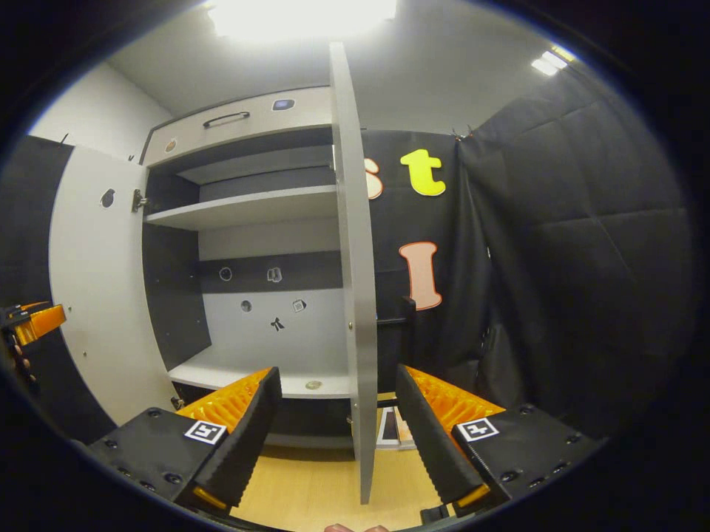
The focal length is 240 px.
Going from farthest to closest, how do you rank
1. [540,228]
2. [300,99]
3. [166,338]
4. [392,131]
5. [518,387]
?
[392,131] → [518,387] → [540,228] → [166,338] → [300,99]

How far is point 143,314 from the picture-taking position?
0.35m

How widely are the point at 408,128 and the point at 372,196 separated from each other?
1.642ft

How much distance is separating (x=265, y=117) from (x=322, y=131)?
0.413 ft

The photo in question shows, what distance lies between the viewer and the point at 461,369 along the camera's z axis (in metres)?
0.92

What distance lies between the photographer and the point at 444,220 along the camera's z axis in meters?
0.96

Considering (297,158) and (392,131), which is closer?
(297,158)

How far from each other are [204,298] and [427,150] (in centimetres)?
116.4

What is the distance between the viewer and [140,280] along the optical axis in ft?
1.18

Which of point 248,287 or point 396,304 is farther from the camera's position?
point 396,304

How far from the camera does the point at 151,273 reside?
406 mm

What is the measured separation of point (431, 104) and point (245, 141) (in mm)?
1123

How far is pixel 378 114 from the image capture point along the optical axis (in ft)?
3.16

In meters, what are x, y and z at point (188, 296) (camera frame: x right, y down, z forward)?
(-0.480, 0.099, 0.559)

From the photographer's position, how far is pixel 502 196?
761 millimetres

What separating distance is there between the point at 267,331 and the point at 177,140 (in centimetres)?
64.4

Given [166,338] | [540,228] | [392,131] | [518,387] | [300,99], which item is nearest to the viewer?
[300,99]

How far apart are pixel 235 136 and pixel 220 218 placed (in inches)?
8.79

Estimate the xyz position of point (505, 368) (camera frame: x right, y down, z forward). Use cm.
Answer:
(64.5, 47.8, 76.8)

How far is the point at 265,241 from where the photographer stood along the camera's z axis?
0.65 metres

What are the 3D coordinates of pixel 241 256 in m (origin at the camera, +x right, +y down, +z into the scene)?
(-0.334, -0.035, 0.644)

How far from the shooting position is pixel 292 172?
60.6 centimetres
